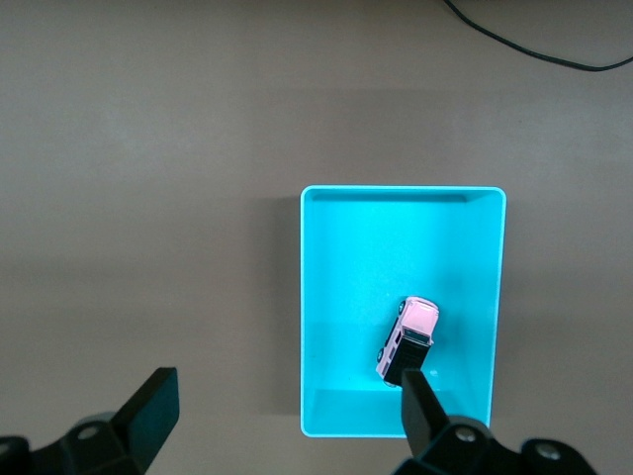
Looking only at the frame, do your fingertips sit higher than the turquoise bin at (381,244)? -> no
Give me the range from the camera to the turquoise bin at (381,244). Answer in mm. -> 558 mm
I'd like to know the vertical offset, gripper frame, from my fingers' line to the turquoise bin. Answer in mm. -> up 6 mm
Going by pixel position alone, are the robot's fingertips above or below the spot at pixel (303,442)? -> above
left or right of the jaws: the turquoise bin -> right
